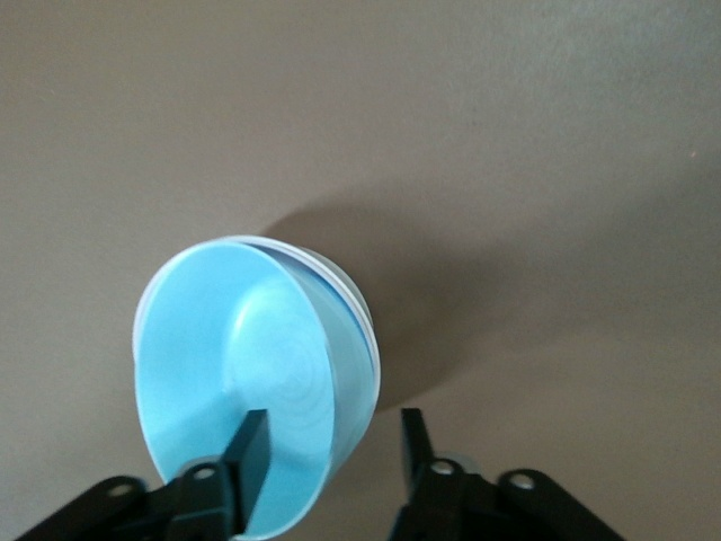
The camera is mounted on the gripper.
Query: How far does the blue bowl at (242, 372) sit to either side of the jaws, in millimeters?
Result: 53 millimetres to the left
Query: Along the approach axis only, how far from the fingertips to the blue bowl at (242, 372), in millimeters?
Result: Approximately 69 millimetres
